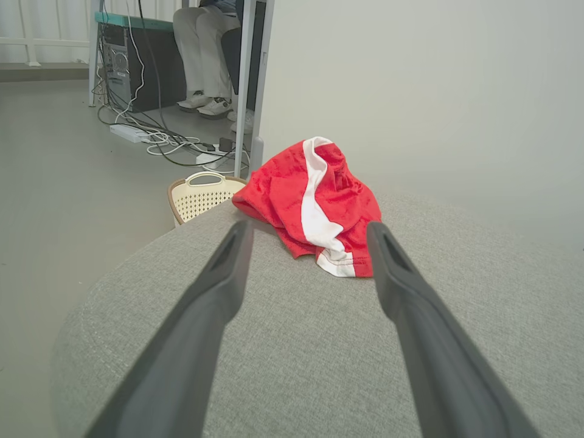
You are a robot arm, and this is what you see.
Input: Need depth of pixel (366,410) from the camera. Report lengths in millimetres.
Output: 194 millimetres
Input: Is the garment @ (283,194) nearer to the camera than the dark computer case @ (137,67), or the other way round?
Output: The garment
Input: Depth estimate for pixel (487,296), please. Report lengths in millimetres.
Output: 280 millimetres
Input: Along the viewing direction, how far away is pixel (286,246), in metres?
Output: 0.312 metres
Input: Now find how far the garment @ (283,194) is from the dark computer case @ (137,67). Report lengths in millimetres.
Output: 1844 millimetres
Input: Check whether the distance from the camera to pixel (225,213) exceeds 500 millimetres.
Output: No
